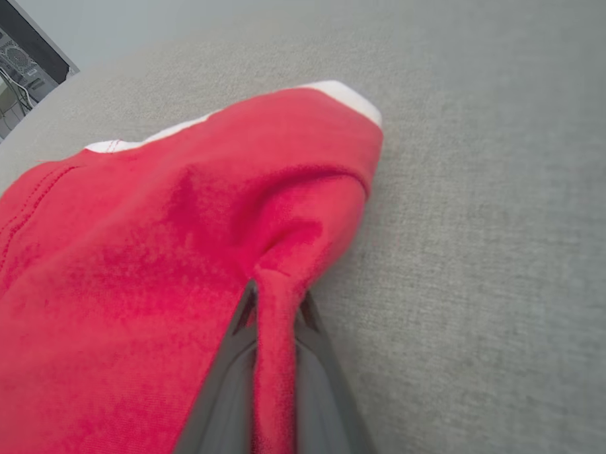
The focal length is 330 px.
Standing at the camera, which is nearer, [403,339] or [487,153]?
[403,339]

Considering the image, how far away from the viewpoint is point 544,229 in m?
0.103

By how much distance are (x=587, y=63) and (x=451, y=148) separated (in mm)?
62

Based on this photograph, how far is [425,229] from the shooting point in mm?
116

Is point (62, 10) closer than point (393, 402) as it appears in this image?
No

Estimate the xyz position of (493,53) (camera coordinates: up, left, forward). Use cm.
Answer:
(7.6, -8.4, 15.6)

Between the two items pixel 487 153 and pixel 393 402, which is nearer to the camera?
pixel 393 402

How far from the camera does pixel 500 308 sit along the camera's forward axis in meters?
0.094

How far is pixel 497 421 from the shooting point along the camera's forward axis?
80mm

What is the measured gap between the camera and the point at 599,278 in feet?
0.298

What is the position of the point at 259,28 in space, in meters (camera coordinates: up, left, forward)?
(0.164, 0.037, 0.279)

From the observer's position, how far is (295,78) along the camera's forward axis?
20.3 centimetres

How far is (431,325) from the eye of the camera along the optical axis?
98mm

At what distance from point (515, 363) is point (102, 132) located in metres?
0.319

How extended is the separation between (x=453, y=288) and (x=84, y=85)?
0.488 meters

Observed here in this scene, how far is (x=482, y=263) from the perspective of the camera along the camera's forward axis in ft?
0.338

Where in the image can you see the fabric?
(127, 277)

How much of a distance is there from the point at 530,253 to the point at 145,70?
0.363m
